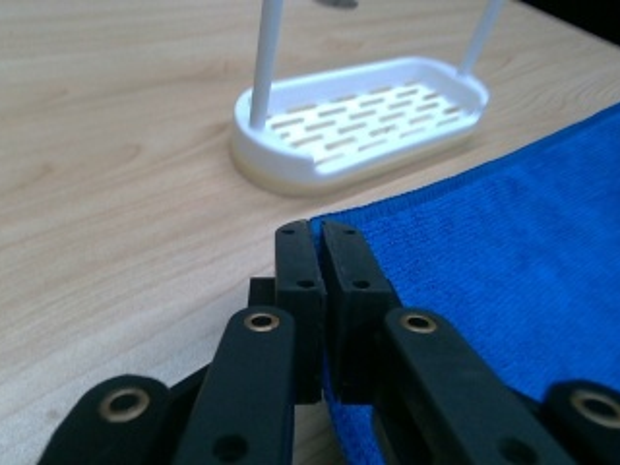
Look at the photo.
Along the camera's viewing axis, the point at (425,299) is 17.0 centimeters out.
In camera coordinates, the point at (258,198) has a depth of 19.8 centimeters.
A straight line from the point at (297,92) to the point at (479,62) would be 21.2 centimeters long.
